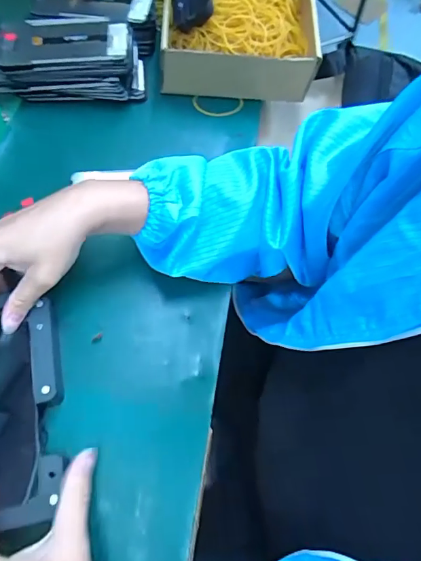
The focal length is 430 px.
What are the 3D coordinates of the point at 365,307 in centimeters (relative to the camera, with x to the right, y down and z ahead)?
(9.7, 1.3, 29.6)

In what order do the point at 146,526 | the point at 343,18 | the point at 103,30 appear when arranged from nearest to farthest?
the point at 146,526 → the point at 103,30 → the point at 343,18

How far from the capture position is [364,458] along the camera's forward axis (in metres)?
0.28

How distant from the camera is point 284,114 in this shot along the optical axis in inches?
24.60

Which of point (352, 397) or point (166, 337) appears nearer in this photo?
point (352, 397)

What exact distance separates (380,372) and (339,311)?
0.06m

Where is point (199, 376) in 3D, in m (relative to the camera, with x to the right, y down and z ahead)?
(-0.016, 0.087, 0.426)

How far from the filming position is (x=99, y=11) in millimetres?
505

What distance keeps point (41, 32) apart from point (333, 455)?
545 mm

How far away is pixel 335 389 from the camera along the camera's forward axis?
318 mm

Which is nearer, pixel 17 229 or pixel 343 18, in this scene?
pixel 17 229

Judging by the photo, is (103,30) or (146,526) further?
(103,30)

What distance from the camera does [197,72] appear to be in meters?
0.51

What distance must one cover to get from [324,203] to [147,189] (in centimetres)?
15.4

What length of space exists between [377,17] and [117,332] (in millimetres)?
1896

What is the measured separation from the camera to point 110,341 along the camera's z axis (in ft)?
1.38

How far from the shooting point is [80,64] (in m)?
0.47

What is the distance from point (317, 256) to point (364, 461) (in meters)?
0.19

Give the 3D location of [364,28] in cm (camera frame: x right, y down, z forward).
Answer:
(61.5, -105.4, 172.3)

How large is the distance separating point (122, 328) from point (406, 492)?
27.1 centimetres

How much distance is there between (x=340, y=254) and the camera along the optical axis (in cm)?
37.4

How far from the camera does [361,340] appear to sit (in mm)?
295

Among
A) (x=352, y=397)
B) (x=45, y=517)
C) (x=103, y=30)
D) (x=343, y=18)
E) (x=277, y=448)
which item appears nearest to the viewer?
(x=352, y=397)
